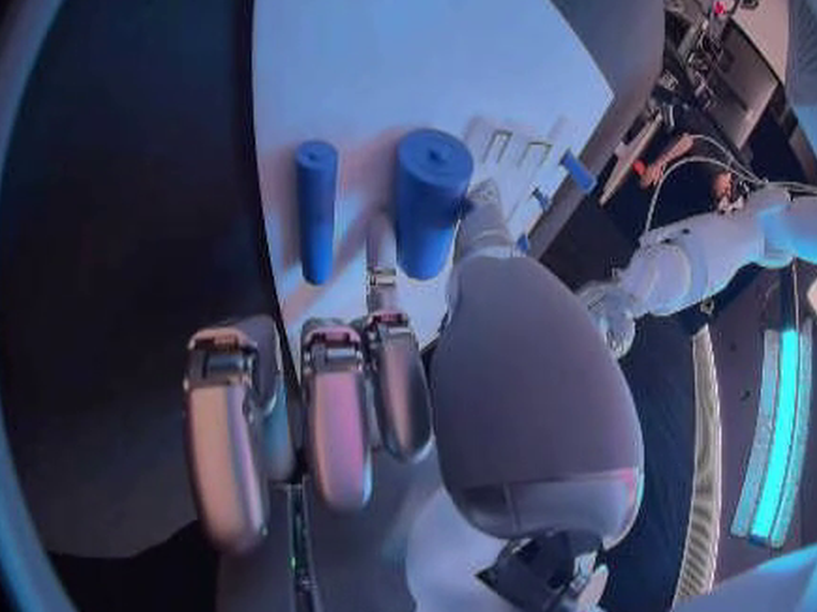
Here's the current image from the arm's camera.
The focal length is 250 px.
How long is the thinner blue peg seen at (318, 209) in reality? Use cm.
4.7 cm.

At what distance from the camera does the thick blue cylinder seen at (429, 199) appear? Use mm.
105 mm.

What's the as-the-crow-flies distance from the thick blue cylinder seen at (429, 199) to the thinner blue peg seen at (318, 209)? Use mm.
46 mm.

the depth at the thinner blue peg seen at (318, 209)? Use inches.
3.2 in.

